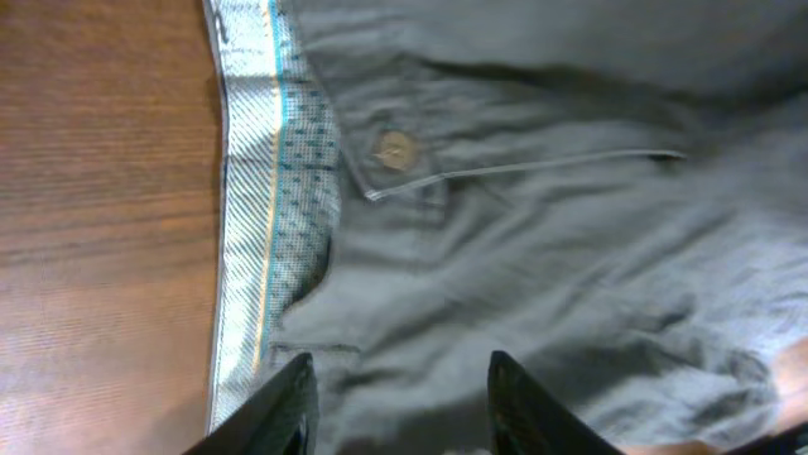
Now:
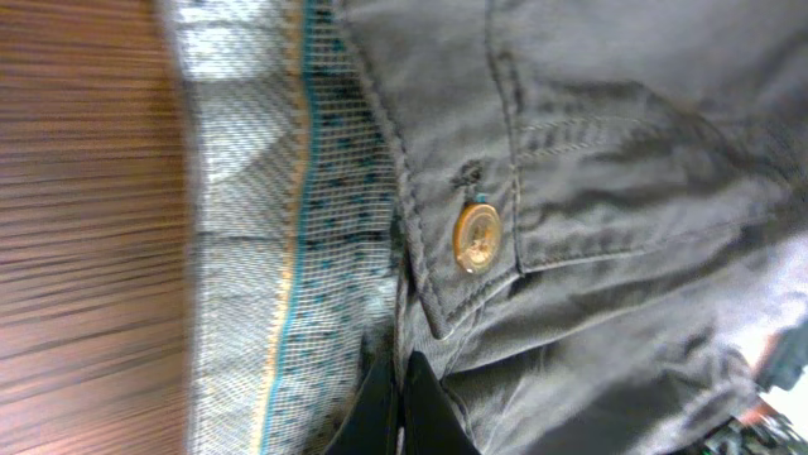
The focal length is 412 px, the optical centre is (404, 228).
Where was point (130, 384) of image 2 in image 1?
[184, 254]
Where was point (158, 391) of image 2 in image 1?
[199, 263]
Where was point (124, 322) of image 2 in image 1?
[183, 211]
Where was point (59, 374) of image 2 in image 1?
[151, 237]
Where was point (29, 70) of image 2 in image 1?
[155, 77]
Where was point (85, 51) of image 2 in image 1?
[176, 68]
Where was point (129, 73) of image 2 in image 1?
[193, 78]
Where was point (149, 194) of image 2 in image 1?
[199, 137]
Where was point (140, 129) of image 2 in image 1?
[196, 103]
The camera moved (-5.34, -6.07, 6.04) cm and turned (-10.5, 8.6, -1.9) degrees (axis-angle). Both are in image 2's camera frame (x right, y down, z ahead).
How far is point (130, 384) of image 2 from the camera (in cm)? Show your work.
Match in image 1: (184, 254)
Lens distortion: small
Without the rotation = (184, 254) rotated by (10.5, -8.6, 1.9) degrees = (95, 168)
Disparity in y = 168 - 384 = -216 px
Pixels from centre = 168 - 228 = -60 px
Depth = (focal length × move down - pixels from centre × move ahead) / disparity = (412 × (-6.07) - (-60) × 6.04) / (-216) = (-2500.84 - (-362.4)) / (-216) = -2138.44 / (-216) = 9.9 cm
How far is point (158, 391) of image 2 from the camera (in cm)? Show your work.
Match in image 1: (199, 263)
Lens distortion: small
Without the rotation = (199, 263) rotated by (10.5, -8.6, 1.9) degrees = (114, 178)
Disparity in y = 178 - 391 = -213 px
Pixels from centre = 178 - 228 = -50 px
Depth = (focal length × move down - pixels from centre × move ahead) / disparity = (412 × (-6.07) - (-50) × 6.04) / (-213) = (-2500.84 - (-302)) / (-213) = -2198.84 / (-213) = 10.3 cm
